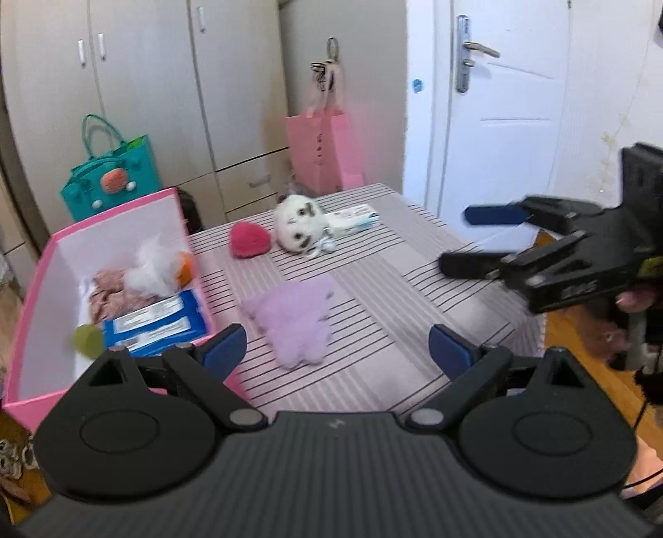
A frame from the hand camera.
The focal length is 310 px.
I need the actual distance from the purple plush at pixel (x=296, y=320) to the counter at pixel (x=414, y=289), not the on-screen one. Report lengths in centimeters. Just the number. 15.4
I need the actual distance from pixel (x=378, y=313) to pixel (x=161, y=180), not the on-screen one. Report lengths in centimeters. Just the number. 99.3
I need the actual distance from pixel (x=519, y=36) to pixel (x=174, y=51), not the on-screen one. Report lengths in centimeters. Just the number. 114.9
